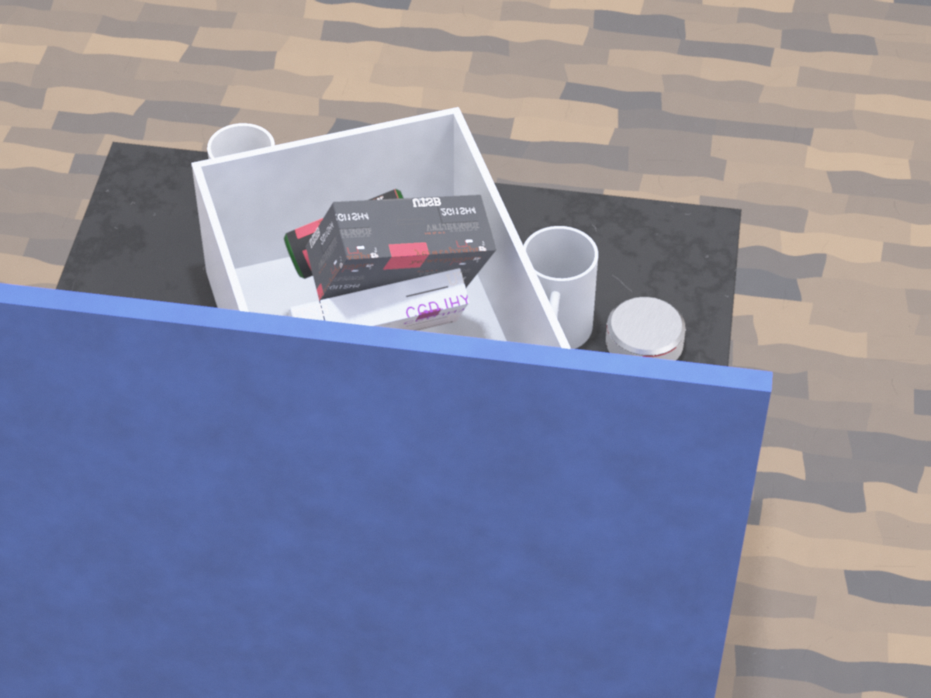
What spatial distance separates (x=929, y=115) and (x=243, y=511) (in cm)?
202.2

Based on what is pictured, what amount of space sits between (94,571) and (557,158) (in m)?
1.666

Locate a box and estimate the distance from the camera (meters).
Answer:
[396, 304], 2.056 meters

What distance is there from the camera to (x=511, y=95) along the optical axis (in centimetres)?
345.4

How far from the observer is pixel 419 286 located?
2.064m

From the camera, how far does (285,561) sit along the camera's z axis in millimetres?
1788

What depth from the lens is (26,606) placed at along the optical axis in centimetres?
191.2

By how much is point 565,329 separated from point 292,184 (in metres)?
0.341

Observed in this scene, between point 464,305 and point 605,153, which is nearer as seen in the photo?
point 464,305

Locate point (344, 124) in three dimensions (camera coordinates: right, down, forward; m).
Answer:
(-0.206, -0.381, 3.404)

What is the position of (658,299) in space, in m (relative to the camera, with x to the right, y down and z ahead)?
(0.212, -0.054, 2.210)

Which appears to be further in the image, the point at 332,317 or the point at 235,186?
the point at 235,186

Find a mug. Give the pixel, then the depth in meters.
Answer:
(573, 265), 2.207 meters

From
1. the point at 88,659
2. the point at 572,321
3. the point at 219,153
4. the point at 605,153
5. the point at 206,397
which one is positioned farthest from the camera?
the point at 605,153

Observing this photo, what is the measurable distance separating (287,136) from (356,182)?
117.0 cm

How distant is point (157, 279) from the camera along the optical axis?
2275 mm

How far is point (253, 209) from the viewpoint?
7.291 ft

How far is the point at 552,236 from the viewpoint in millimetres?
2179

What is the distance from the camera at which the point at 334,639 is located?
73.76 inches
